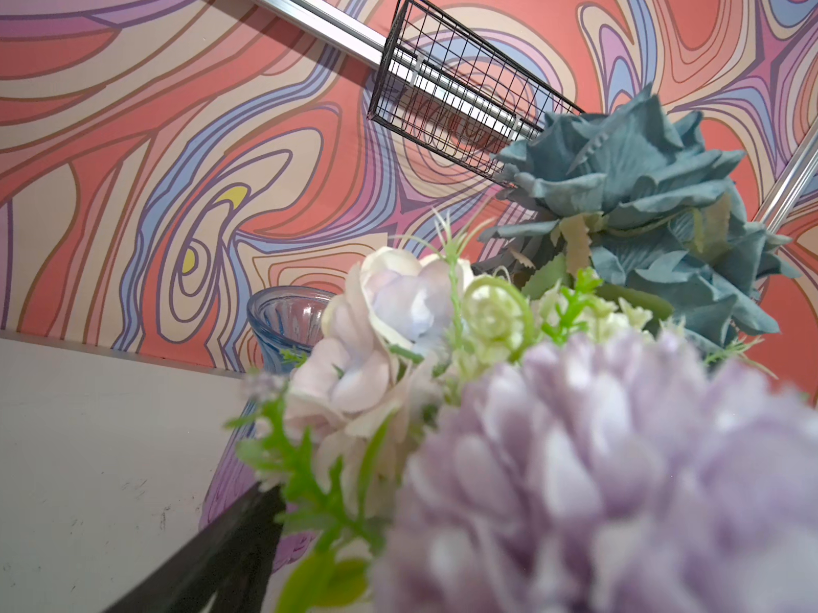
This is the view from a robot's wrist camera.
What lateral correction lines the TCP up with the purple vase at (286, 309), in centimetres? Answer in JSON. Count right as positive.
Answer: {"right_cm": -13.3}
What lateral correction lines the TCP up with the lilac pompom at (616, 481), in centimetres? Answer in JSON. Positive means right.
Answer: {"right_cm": 2.5}
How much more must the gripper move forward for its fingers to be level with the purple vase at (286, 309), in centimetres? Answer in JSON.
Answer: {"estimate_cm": 19.6}
